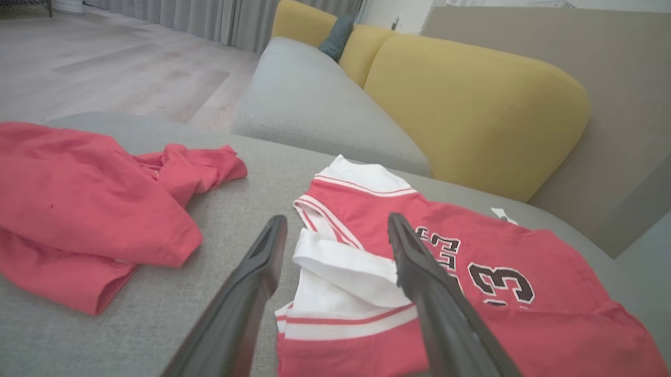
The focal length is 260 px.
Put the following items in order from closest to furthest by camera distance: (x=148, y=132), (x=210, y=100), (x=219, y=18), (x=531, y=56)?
(x=148, y=132)
(x=531, y=56)
(x=210, y=100)
(x=219, y=18)

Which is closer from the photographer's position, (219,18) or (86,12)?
(86,12)

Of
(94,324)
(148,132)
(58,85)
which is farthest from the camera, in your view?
(58,85)

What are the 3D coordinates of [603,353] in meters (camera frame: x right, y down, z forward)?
(0.273, 0.157, 0.241)

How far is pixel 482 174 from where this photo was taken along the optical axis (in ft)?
2.317

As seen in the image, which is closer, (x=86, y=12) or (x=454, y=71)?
(x=454, y=71)

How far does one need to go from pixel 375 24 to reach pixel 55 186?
9.875 feet

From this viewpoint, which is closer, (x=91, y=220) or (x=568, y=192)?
(x=91, y=220)

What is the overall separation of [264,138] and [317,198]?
351 millimetres

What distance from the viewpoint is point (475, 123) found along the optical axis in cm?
68.3

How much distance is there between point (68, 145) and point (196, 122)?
1132 mm

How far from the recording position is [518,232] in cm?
40.0

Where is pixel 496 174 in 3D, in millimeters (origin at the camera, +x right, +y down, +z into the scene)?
(449, -72, 707)

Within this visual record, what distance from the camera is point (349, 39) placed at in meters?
2.084

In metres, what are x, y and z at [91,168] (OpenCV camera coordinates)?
(-0.198, -0.025, 0.199)

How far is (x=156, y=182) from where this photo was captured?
0.197m

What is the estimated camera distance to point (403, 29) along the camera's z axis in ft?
6.352

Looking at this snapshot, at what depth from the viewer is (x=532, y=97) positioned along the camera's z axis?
0.600 m

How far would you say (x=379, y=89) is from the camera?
1352 millimetres

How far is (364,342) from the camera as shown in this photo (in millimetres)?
181

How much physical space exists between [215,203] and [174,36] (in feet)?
11.013

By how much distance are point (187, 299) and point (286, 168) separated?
8.68 inches

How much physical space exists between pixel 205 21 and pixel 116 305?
3.885 m
